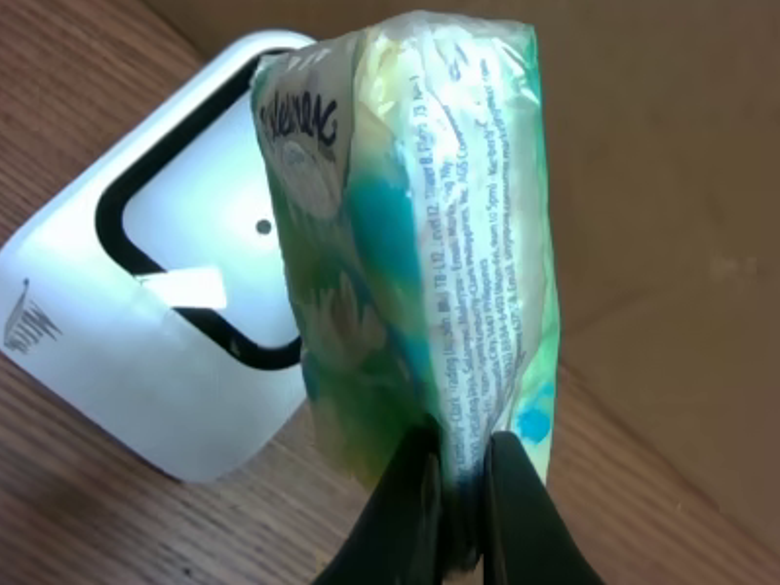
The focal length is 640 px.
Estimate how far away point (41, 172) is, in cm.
22.7
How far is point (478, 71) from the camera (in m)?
0.081
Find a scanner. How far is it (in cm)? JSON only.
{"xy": [106, 369], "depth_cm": 17.7}
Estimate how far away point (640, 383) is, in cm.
31.9
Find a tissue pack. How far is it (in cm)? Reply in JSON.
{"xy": [420, 217], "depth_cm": 7.9}
